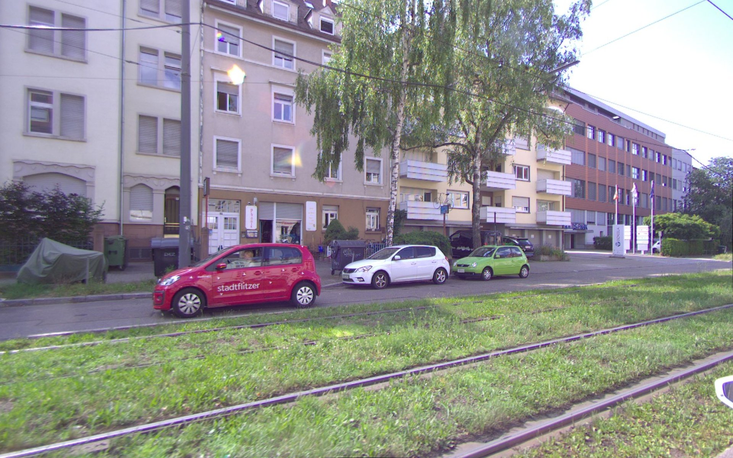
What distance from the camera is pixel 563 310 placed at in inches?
281

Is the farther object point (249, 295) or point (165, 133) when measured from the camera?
point (165, 133)

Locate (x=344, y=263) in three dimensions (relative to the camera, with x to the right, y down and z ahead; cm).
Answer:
(-90, 108, 1336)

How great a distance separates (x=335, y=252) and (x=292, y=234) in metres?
9.65

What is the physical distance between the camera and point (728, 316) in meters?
6.83

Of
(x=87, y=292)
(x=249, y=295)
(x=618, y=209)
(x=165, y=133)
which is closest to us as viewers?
(x=249, y=295)

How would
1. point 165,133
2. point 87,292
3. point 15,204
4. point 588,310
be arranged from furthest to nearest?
point 165,133
point 15,204
point 87,292
point 588,310

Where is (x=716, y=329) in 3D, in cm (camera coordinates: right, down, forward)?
(547, 148, 593)

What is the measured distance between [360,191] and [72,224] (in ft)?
53.2

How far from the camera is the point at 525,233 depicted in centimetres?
3464

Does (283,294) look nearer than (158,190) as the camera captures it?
Yes

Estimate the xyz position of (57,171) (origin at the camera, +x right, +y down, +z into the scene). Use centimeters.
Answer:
(-1389, -259, 1671)

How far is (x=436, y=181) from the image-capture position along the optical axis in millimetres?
29381

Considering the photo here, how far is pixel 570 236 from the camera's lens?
57.7m

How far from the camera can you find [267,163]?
2268 cm

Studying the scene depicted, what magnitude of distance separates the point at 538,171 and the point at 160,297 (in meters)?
36.5

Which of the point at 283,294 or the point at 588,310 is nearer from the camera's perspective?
the point at 588,310

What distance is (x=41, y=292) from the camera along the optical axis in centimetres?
996

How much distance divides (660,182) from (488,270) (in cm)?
8444

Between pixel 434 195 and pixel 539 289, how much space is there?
19536 mm

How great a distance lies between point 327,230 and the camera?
21274 millimetres

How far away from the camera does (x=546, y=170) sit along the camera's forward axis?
3727 centimetres

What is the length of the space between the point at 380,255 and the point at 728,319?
8774 millimetres
